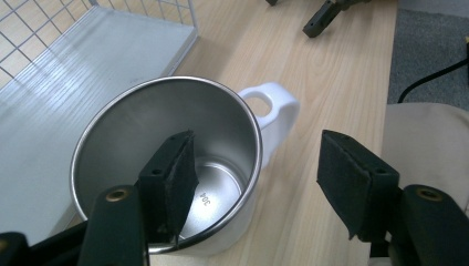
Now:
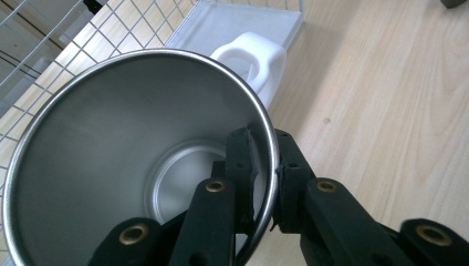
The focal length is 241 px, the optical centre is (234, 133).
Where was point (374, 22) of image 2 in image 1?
[257, 42]
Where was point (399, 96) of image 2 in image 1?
hidden
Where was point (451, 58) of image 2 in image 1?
[312, 75]
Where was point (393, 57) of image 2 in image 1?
[271, 72]
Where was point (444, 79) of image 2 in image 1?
[306, 91]
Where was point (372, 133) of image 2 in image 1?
hidden
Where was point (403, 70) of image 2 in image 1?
[278, 83]
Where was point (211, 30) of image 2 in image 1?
[105, 36]
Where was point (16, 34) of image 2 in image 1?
out of view
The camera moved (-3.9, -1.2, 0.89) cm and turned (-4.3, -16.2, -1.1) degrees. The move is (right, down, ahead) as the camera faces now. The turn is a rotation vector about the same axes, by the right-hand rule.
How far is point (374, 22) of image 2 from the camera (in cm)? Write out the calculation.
In image 1: (257, 42)
Lens distortion: small
Without the rotation = (257, 42) rotated by (4.3, 16.2, 1.1) degrees = (334, 14)
Disparity in x = 334 - 374 = -40 px
Pixels from centre = 334 - 234 = 100 px
Depth = (focal length * move right - pixels from centre * move ahead) / disparity = (241 * (-3.9) - 100 * 0.89) / (-40) = (-939.9 - 89) / (-40) = -1028.9 / (-40) = 25.7 cm
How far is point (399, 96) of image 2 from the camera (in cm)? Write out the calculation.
In image 1: hidden, so can't triangulate
Estimated depth ~ 21.0 cm
